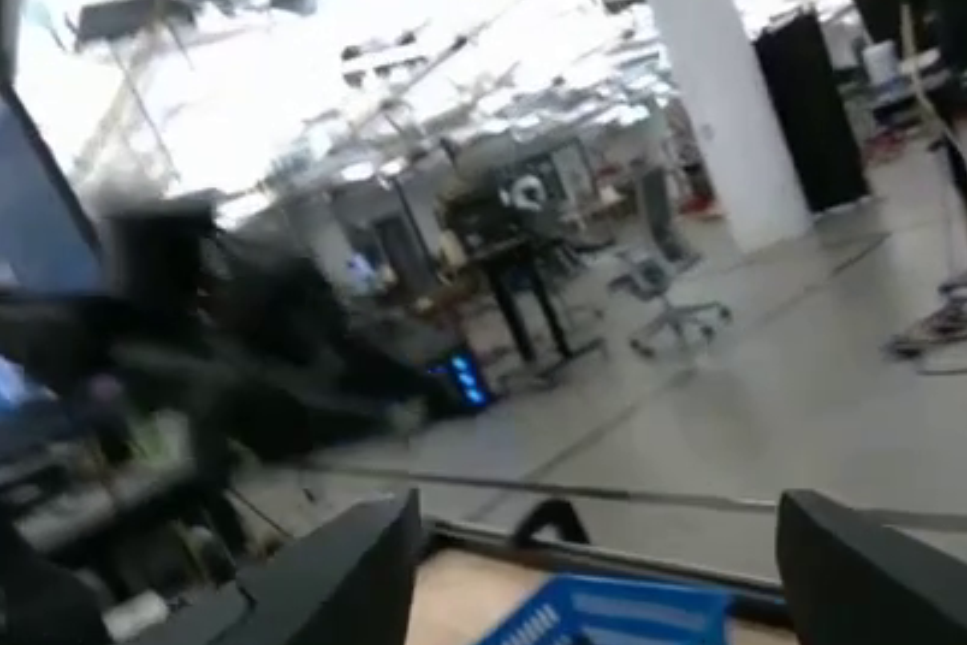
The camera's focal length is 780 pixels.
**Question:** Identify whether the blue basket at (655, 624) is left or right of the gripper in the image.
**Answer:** right

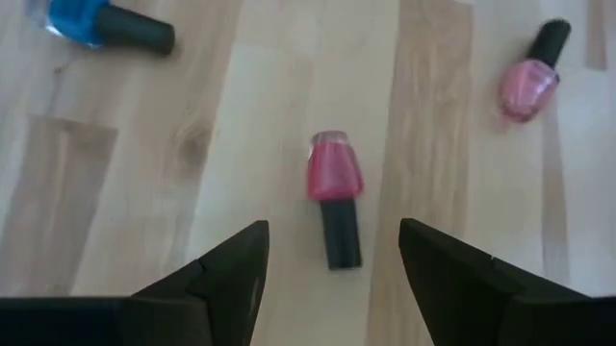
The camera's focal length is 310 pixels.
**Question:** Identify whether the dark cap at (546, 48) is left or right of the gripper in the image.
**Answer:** right

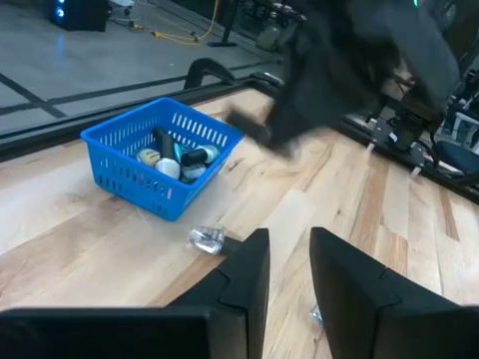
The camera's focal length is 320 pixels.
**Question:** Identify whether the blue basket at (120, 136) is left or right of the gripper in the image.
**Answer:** left

